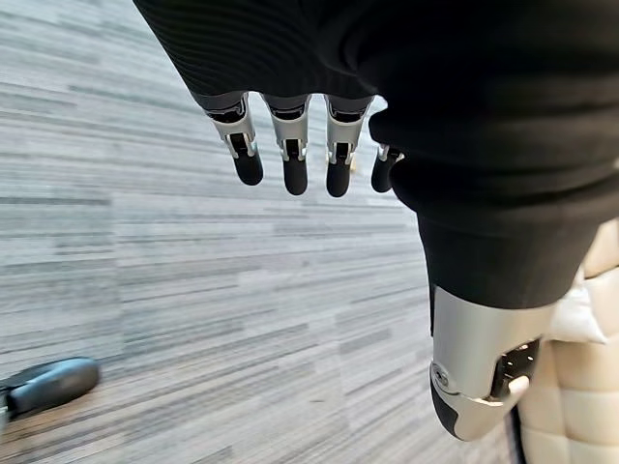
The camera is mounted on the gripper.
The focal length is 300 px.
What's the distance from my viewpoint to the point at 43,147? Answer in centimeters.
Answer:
Its depth is about 48.8 cm.
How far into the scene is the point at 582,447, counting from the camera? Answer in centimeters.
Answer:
104.5 cm.
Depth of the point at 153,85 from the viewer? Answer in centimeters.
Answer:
59.0 cm, roughly.
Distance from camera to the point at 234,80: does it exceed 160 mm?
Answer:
Nope
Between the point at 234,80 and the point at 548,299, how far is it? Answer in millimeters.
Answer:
Estimated: 94 mm.
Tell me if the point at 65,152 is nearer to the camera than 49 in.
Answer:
Yep
